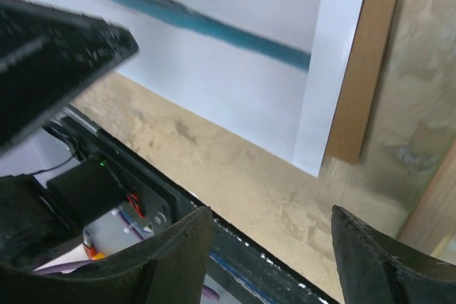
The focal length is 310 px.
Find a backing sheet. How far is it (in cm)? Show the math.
Location: (362, 71)
Edges: (346, 68), (378, 76)
Size in pixels = √((378 - 346)² + (76 - 68)²) = 33 px
Real size ≈ 1.4 cm
Depth = focal length × real size / size in pixels = 310 × 1.4 / 33 = 13.2 cm
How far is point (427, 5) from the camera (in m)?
0.101
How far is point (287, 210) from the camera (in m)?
0.205
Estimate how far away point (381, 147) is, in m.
0.138
